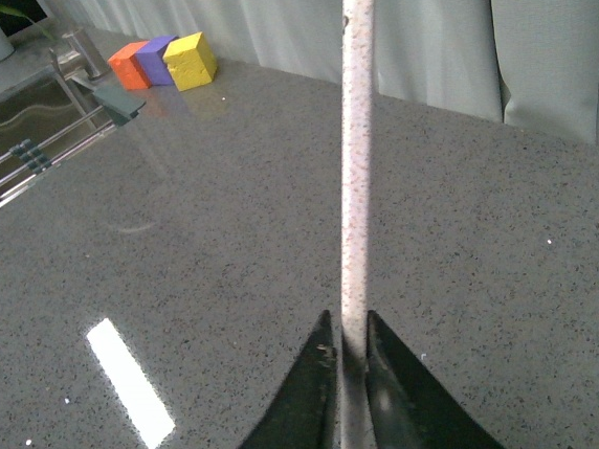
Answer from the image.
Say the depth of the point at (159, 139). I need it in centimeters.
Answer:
61.9 cm
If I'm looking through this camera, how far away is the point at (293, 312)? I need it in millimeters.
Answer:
327 mm
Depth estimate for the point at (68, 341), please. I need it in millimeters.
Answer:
380 mm
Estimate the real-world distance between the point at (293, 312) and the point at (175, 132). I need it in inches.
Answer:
15.8 in
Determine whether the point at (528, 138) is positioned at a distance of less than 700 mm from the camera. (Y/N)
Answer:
Y
